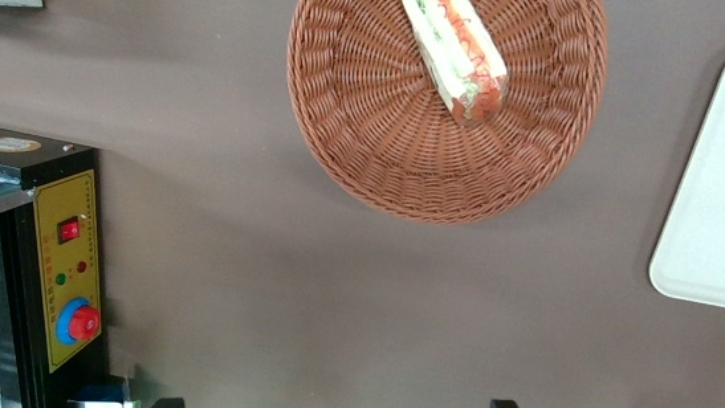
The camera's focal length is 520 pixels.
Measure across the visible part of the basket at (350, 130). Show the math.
Physical size ≈ 29.2 cm
Edges: (286, 70), (606, 70)
Size in pixels = 606 - 286 = 320 px
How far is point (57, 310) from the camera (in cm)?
60.5
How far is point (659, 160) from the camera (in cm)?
52.3
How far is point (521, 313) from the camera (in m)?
0.607
